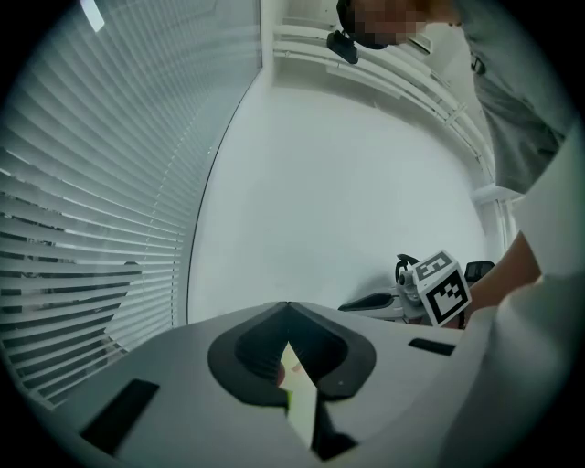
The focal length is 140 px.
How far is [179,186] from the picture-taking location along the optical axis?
0.340 meters

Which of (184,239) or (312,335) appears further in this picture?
(184,239)

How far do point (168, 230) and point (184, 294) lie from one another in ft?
0.723

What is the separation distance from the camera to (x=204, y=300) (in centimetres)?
46.2

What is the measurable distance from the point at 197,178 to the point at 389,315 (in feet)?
2.070

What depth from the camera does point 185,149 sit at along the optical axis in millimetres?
324

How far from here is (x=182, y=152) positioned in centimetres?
31.6

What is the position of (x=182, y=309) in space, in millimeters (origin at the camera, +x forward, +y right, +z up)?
(358, -371, -256)

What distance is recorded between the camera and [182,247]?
0.384m

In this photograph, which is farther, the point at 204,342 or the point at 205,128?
the point at 205,128

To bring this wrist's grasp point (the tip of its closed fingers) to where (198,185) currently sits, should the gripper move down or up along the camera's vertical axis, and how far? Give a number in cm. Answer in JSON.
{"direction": "up", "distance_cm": 23.1}

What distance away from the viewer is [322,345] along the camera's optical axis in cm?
6.7

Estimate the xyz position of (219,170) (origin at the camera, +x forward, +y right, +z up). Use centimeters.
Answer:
(51.1, -30.4, 26.7)

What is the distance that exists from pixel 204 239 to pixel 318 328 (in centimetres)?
52.4

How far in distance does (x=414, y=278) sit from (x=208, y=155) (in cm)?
69.4

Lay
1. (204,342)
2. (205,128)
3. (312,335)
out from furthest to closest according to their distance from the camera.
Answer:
(205,128), (312,335), (204,342)

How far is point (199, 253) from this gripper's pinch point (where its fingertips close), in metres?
0.475

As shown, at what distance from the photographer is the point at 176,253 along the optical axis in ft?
1.177

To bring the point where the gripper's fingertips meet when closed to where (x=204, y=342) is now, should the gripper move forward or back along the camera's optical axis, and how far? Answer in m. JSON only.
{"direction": "back", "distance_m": 0.063}

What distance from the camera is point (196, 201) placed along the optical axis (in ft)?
1.395

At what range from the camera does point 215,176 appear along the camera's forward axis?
1.600 ft

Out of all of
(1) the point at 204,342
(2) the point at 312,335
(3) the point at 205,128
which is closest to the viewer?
(1) the point at 204,342

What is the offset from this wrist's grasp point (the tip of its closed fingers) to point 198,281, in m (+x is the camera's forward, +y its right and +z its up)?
(0.323, -0.349, -0.119)

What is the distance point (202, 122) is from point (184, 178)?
0.221 meters

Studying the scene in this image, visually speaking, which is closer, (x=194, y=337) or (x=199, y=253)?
(x=194, y=337)

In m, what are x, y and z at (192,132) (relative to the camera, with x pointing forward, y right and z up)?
(0.329, -0.325, 0.332)

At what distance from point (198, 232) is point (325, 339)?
510 mm
